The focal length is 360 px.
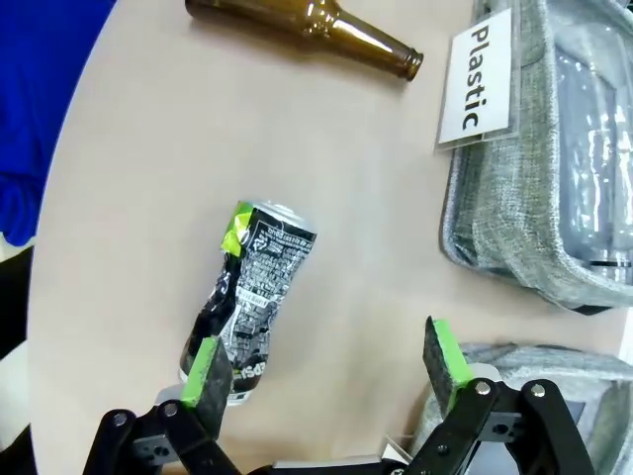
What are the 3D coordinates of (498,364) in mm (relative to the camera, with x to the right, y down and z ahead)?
(127, 85, 218)

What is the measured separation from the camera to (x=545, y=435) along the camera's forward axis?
0.224 feet

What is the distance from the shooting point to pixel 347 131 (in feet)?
0.880

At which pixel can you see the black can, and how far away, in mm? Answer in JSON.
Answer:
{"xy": [248, 302], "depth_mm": 217}

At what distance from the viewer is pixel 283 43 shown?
267 millimetres

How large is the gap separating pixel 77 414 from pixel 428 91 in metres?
0.422

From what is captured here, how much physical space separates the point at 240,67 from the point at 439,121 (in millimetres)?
169

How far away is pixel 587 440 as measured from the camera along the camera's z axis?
25.9cm

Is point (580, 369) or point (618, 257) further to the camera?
point (618, 257)

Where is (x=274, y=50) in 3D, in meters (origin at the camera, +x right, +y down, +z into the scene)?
(-0.035, -0.158, 0.267)

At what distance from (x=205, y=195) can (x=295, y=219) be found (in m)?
0.087

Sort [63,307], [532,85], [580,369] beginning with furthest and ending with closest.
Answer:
[63,307] > [580,369] > [532,85]

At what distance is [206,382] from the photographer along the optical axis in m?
0.111

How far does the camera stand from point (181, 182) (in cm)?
26.0

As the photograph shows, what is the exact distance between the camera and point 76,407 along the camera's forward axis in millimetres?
250

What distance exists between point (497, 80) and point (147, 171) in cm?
27.1

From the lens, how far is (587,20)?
0.242 m

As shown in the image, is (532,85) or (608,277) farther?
(608,277)
